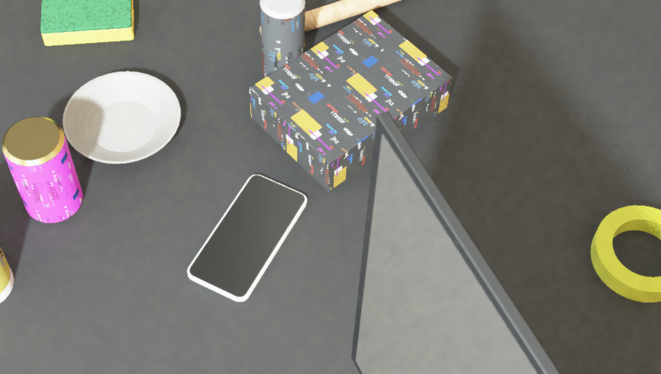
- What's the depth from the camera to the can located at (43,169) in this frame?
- Roughly 3.6 feet from the viewpoint.
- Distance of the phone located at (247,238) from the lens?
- That's 3.8 feet.
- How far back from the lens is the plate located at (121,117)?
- Roughly 4.1 feet.
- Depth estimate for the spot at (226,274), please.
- That's 3.7 feet.
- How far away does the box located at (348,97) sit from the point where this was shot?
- Estimated at 4.0 feet.
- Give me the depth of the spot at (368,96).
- Somewhere near 4.0 feet.
